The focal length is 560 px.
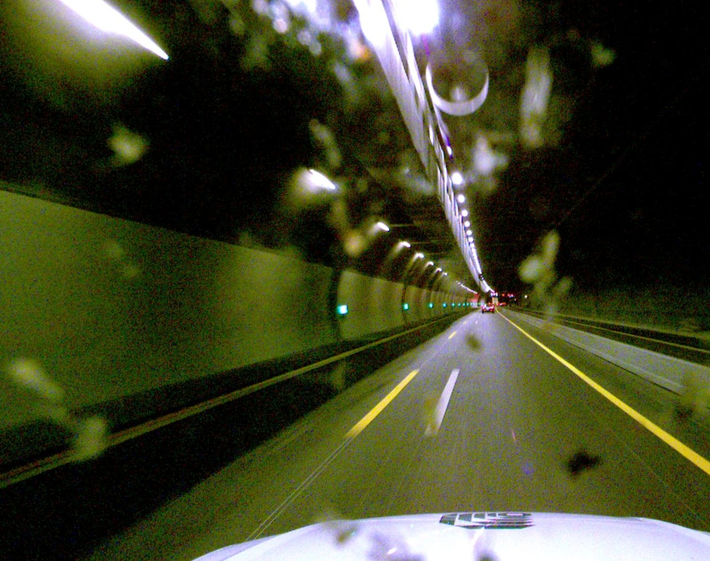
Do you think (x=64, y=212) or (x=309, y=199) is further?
(x=309, y=199)

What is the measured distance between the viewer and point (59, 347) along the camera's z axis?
9.39 m

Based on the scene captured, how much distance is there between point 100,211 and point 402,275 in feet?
101

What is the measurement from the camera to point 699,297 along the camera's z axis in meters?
24.6

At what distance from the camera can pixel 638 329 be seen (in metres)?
26.5

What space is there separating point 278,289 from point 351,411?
33.6ft

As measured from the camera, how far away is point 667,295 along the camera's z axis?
95.7 feet

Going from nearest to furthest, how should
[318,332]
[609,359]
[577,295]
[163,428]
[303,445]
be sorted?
[303,445], [163,428], [609,359], [318,332], [577,295]

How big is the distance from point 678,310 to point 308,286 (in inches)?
782

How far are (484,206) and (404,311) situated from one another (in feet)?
36.6

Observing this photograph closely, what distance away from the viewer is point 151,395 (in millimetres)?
10262

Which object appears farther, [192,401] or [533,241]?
[533,241]

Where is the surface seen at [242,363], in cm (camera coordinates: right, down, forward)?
(-260, 205, 1482)

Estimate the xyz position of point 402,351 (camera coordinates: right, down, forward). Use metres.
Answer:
(1.62, 2.22, 17.72)

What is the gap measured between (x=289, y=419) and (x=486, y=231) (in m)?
44.2

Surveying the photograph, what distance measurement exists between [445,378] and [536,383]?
1942 mm

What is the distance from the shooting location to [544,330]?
27888 millimetres

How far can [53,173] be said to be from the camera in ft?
29.1

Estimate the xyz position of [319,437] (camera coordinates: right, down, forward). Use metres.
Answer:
(-0.33, 1.74, 6.52)

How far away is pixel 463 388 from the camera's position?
970 cm

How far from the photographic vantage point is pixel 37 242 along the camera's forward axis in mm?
9032

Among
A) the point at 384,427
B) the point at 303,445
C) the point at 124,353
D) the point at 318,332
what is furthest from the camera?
the point at 318,332

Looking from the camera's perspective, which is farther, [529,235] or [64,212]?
[529,235]
